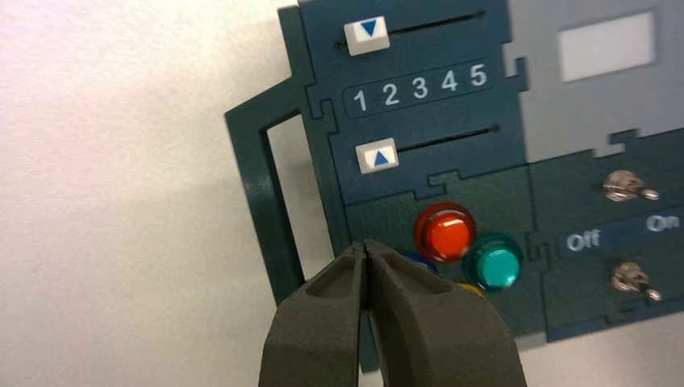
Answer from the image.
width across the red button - 0.03m
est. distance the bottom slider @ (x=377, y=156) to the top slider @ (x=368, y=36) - 0.05m
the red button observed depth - 0.18m
